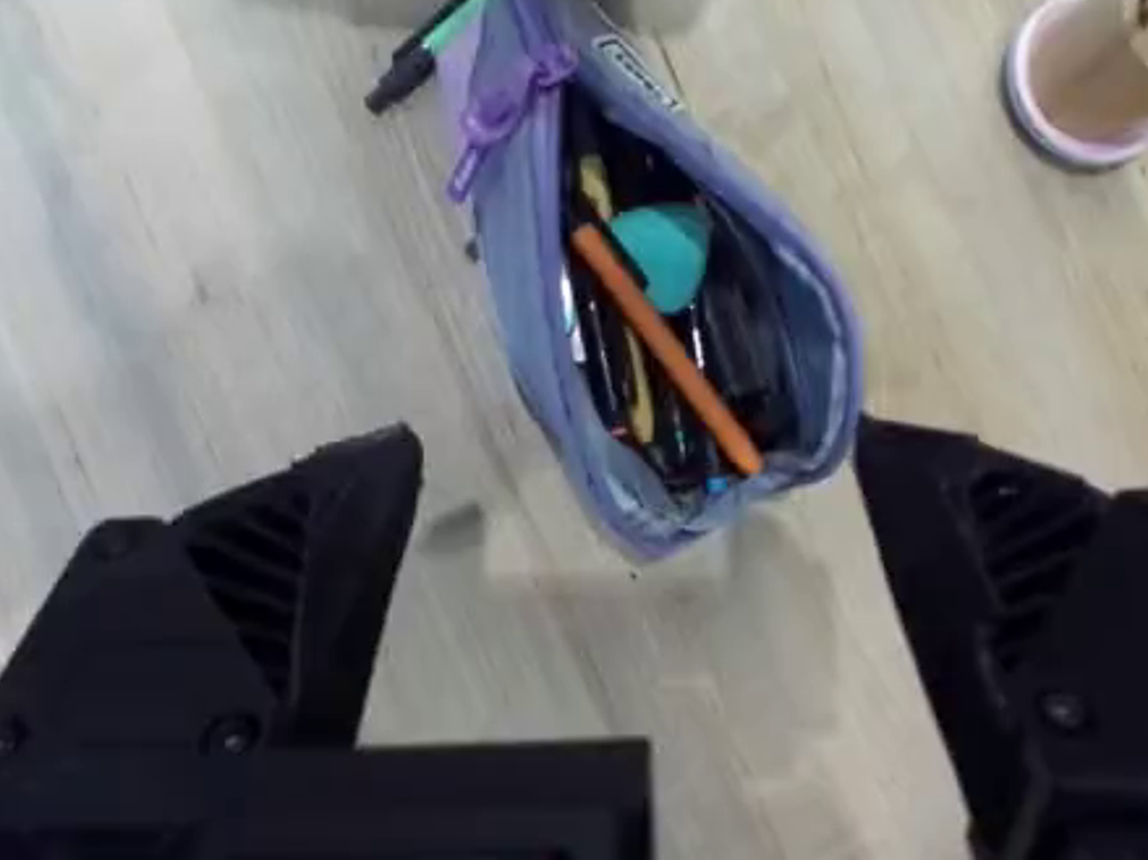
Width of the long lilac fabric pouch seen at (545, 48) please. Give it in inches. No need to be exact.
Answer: around 4 in
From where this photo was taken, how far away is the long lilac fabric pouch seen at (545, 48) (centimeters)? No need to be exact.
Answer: around 30 cm
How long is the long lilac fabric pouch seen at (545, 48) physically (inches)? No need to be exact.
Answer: around 8 in
